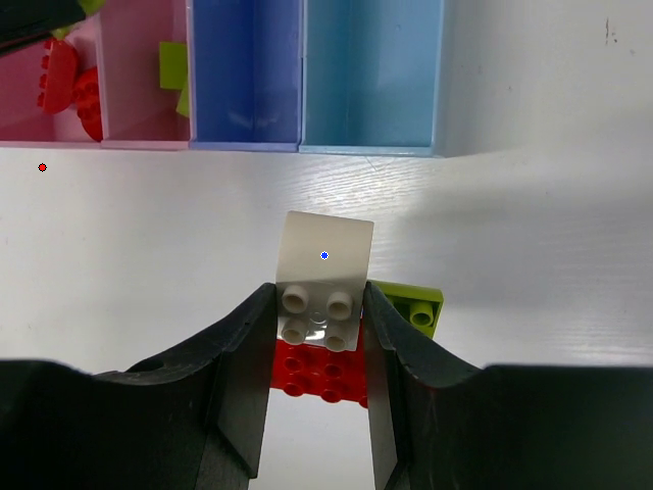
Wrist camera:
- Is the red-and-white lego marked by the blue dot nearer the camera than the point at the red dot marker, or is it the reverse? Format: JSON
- {"estimate": "red-and-white lego marked by the blue dot"}
